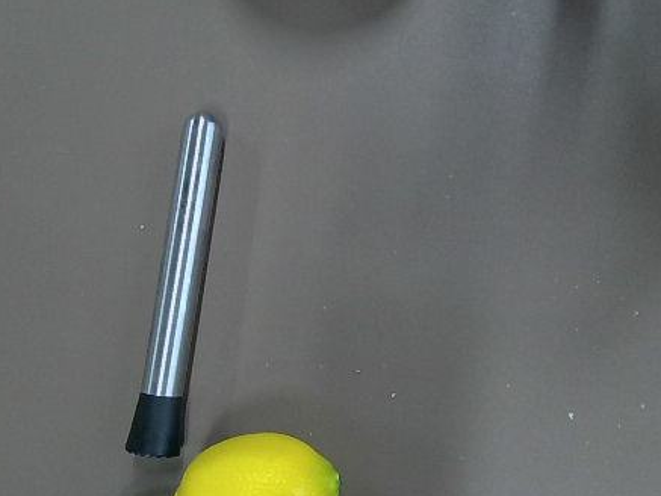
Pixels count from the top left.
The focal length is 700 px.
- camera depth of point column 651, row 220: 385 millimeters
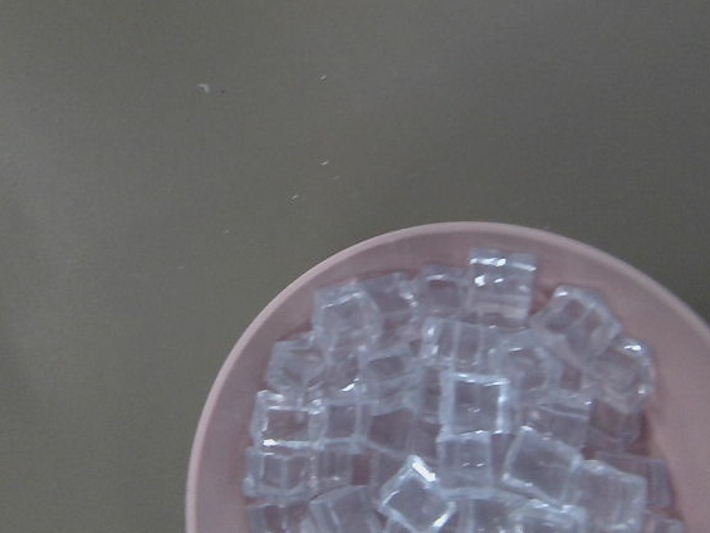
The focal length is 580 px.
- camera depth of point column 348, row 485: 235 millimeters
